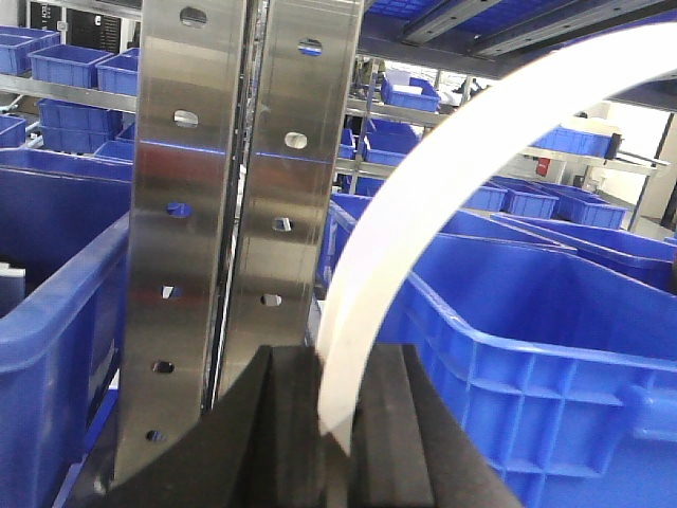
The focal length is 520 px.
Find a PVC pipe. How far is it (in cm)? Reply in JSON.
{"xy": [424, 211], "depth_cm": 9.1}
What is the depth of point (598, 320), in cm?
64.7
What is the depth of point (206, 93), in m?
0.26
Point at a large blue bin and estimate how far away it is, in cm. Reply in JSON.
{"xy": [550, 350], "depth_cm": 30.9}
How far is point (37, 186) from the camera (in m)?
0.60
